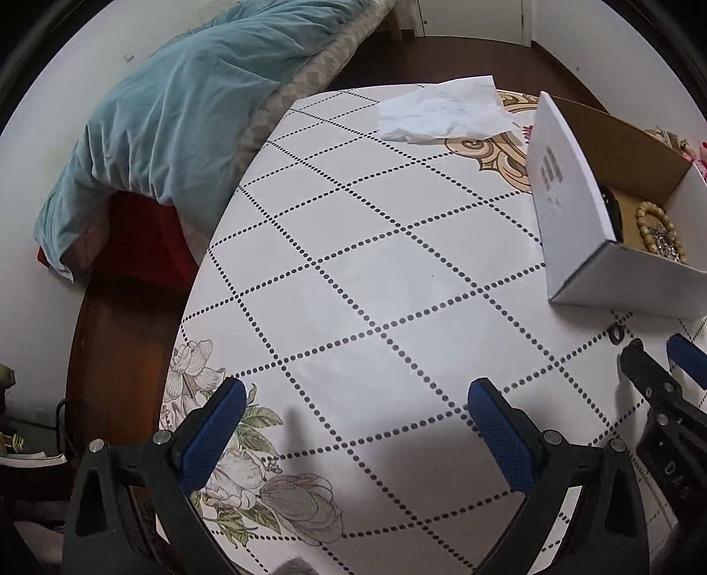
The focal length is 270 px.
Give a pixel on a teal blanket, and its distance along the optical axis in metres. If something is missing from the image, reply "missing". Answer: (x=177, y=102), 0.17 metres
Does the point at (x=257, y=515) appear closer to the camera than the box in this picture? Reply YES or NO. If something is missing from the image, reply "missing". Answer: NO.
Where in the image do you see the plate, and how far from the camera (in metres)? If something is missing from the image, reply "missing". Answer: missing
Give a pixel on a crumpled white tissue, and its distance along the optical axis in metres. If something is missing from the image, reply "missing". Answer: (x=442, y=113), 0.20 metres
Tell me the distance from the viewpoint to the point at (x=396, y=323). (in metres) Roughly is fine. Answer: 0.15 metres.
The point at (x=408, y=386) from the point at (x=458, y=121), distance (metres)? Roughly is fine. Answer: 0.22 metres.
